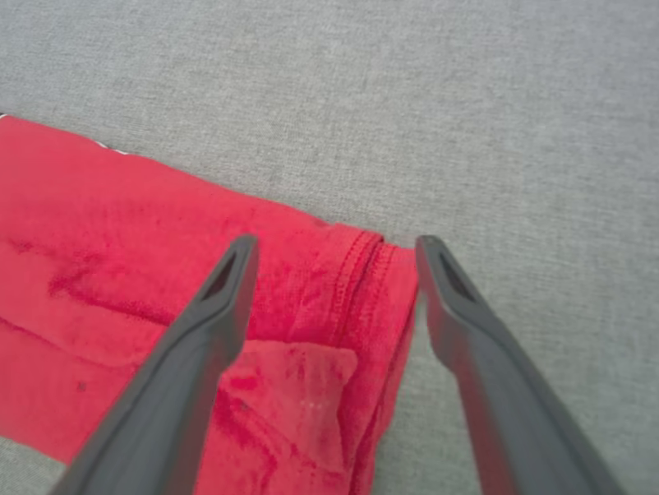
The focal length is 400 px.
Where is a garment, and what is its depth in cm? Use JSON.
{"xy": [19, 245], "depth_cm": 19.1}
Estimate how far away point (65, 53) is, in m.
0.24
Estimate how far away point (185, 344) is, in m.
0.07
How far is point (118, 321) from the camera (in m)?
0.17
